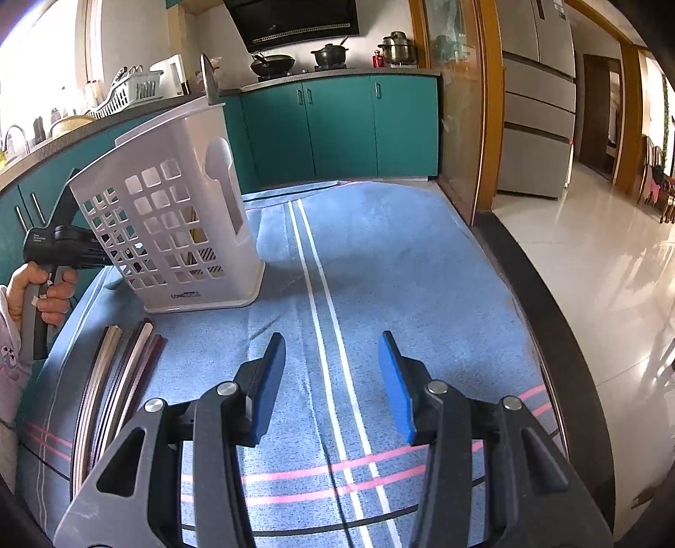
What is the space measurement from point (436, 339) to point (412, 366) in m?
0.09

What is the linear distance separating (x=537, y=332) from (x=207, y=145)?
99.0 cm

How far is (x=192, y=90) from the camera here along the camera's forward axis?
3.530 ft

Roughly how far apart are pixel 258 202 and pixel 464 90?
1.24 meters

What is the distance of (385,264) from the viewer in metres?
0.23

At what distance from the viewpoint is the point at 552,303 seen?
0.75 meters

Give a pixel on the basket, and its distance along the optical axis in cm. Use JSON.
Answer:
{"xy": [177, 228], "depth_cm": 15.7}

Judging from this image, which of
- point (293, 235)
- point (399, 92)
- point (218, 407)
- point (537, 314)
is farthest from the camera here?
point (399, 92)

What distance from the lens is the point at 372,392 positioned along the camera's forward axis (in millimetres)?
142

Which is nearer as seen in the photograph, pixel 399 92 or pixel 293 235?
pixel 293 235

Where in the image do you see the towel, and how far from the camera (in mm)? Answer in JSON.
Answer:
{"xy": [380, 261], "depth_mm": 233}

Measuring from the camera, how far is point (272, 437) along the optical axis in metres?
0.12

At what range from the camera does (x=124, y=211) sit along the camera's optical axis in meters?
0.14

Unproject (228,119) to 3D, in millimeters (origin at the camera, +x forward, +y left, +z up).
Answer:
(1251, 616, 911)

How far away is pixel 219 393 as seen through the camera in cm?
7.2

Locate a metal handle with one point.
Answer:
(209, 80)

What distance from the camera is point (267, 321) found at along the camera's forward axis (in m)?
0.20

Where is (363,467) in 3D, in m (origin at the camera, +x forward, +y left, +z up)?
(0.108, -0.016, -0.101)

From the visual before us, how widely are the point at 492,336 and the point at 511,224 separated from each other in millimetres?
1376

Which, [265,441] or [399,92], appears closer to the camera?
[265,441]
